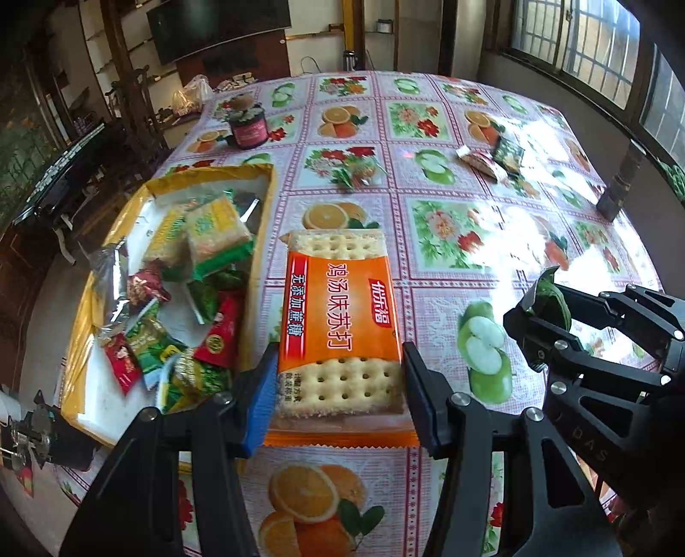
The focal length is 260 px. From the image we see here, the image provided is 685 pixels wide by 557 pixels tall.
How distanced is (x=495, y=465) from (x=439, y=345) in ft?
0.34

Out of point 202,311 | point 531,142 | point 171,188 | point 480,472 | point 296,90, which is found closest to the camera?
point 480,472

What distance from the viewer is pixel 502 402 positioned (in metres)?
0.15

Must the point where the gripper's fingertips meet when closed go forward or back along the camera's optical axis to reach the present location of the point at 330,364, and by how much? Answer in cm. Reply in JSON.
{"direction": "back", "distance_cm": 2.6}

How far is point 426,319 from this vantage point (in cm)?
19.3

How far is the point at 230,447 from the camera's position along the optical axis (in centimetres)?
6.1

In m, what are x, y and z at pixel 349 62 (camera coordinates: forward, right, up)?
(1.490, 0.072, 1.676)

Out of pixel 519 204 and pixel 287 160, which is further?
pixel 287 160

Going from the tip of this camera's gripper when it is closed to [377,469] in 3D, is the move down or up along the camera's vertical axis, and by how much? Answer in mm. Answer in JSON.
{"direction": "down", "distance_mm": 84}

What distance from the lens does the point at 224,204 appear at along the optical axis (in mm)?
209

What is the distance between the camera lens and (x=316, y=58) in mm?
1596

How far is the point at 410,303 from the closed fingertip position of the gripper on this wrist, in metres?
0.09

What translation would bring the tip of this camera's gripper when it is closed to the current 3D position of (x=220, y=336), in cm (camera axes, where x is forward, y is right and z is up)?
(3.8, -8.3, -0.3)

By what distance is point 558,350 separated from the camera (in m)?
0.08

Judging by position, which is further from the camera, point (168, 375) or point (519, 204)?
point (519, 204)

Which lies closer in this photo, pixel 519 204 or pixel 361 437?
pixel 361 437

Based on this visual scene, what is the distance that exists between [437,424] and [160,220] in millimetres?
342

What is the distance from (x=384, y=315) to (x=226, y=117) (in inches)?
21.18

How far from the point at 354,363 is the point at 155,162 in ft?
5.46

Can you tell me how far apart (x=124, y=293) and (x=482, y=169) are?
1.382ft

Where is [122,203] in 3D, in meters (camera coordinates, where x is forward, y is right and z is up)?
(0.987, -1.143, 0.418)

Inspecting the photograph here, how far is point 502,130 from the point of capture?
0.33 meters

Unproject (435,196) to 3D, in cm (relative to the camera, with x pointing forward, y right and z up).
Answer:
(26.8, 10.6, 9.6)

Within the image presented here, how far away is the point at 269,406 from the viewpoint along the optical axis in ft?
0.29

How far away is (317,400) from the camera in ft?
0.32

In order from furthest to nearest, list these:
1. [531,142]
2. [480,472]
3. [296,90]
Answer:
[296,90], [531,142], [480,472]

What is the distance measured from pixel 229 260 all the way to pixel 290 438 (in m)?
0.13
